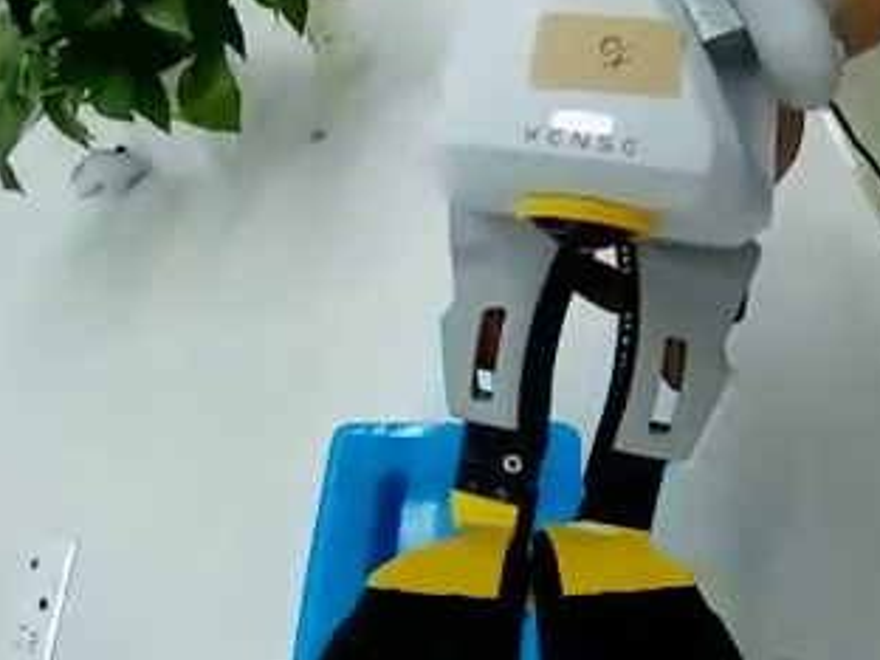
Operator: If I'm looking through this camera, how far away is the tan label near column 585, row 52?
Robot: 10 cm
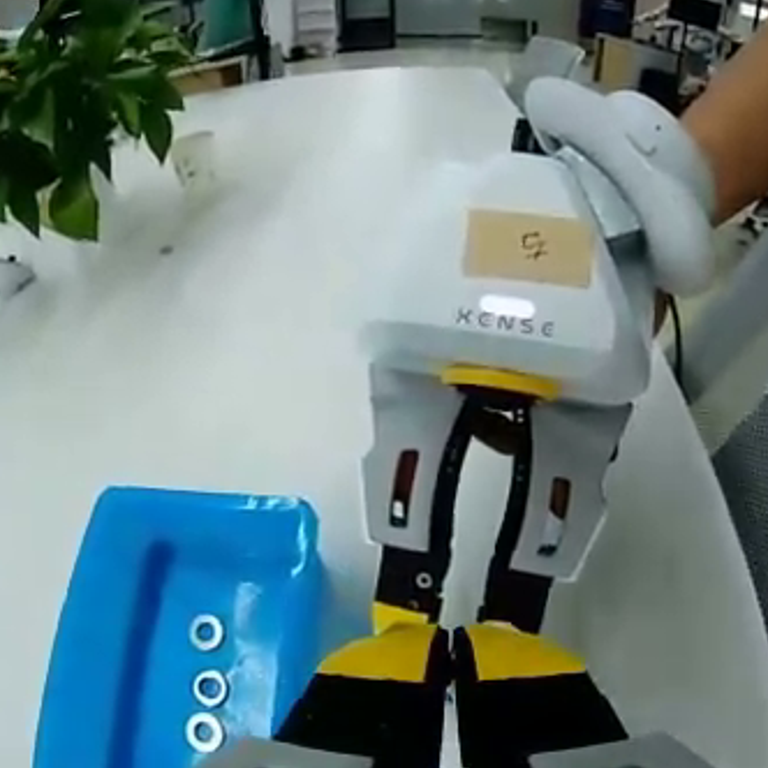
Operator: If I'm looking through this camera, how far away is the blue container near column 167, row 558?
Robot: 23 cm
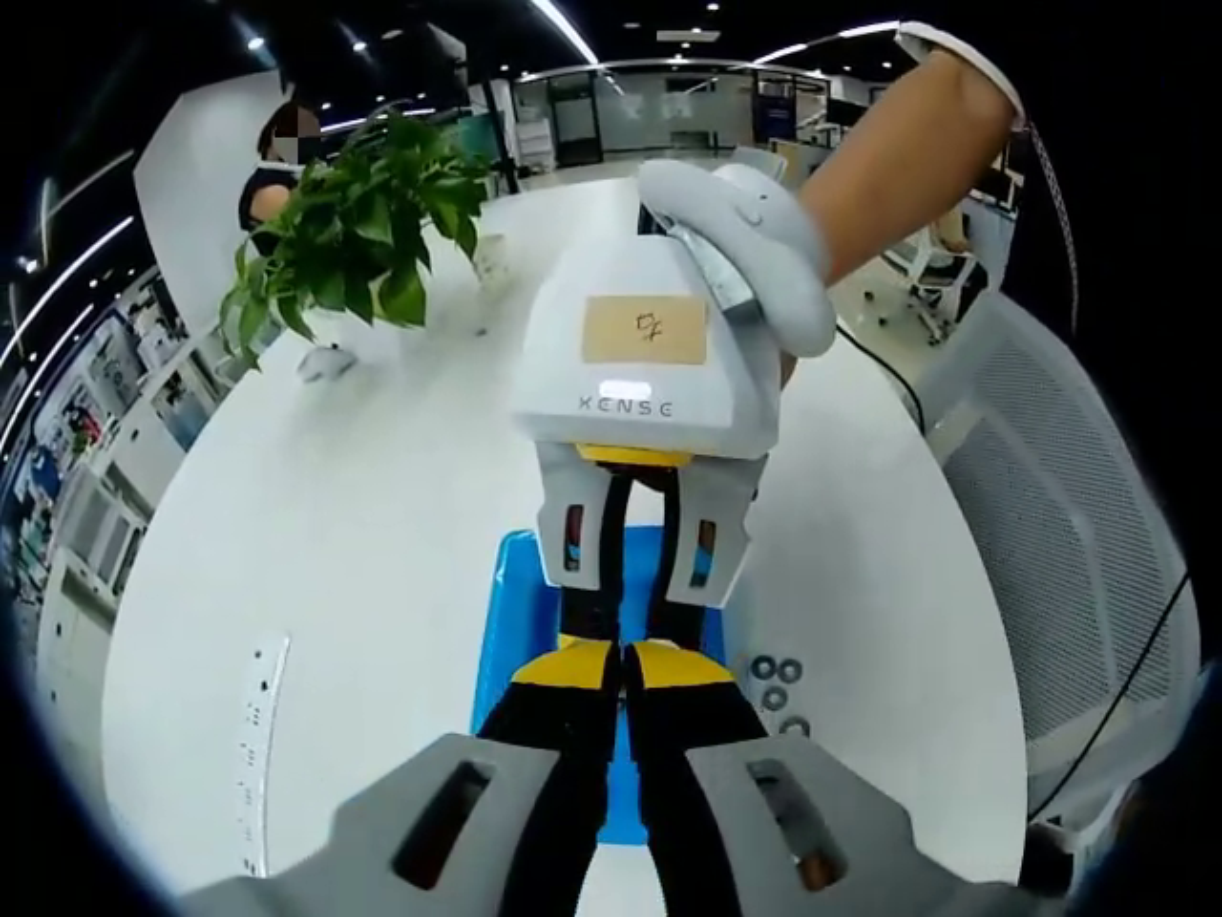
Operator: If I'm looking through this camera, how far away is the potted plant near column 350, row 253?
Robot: 32 cm
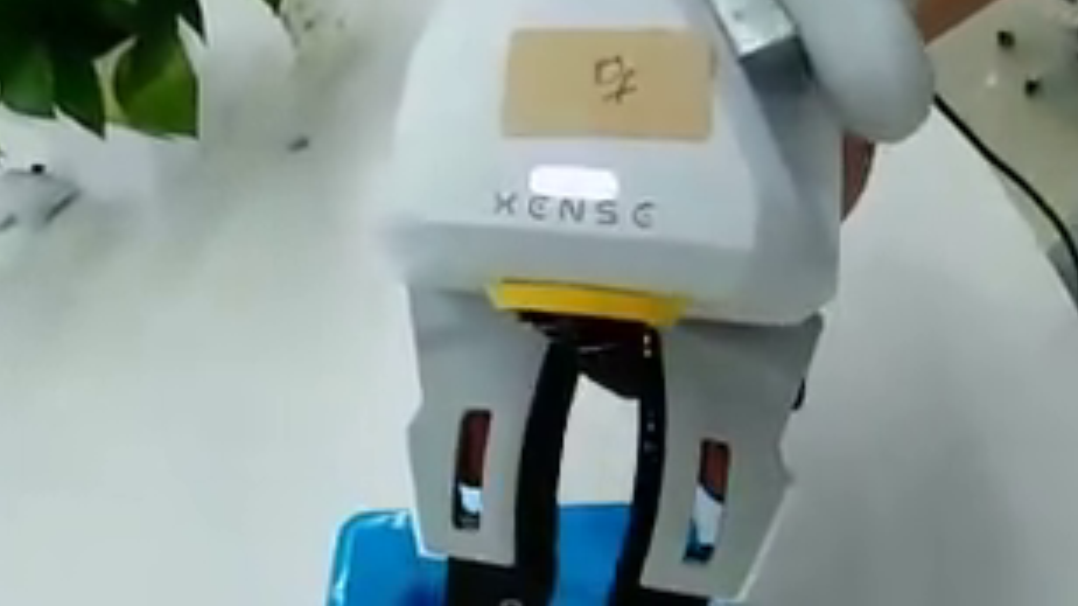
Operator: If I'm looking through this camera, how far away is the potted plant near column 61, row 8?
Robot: 35 cm
